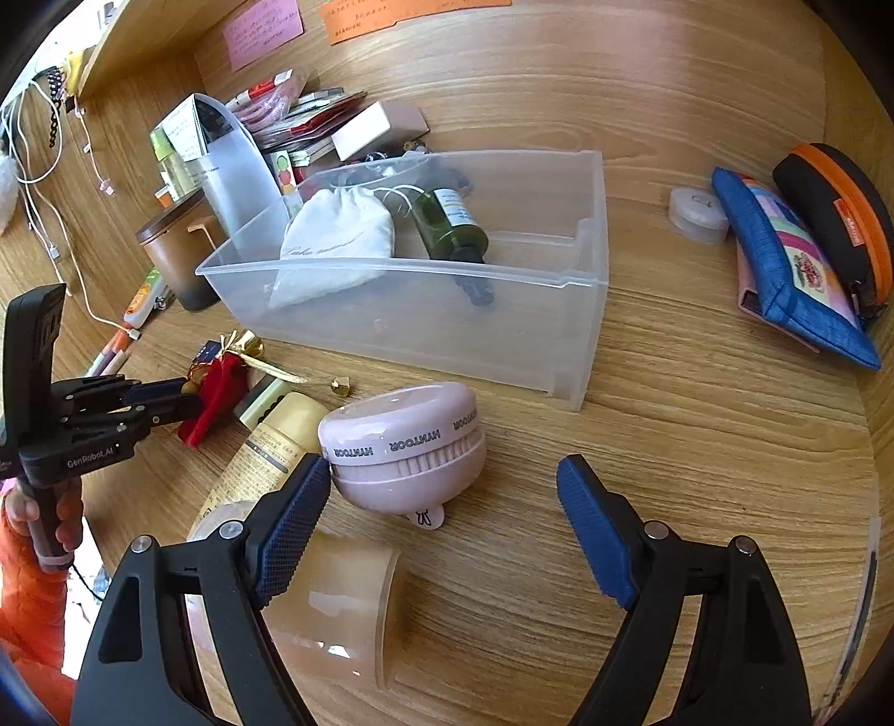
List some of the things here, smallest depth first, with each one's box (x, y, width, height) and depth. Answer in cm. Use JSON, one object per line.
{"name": "brown plastic cup", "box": [187, 501, 218, 189], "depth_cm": 7.2}
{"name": "pink round device", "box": [318, 382, 168, 147], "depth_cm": 10.3}
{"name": "clear plastic bin", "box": [197, 150, 411, 260], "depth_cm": 12.7}
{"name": "red velvet pouch", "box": [178, 352, 71, 96], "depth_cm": 18.7}
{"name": "dark green bottle", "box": [411, 188, 83, 118], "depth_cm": 20.4}
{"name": "brown plastic cup", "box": [136, 188, 90, 123], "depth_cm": 24.5}
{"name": "white box", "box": [332, 101, 97, 60], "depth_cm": 25.5}
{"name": "white fabric pouch", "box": [270, 187, 125, 121], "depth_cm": 25.6}

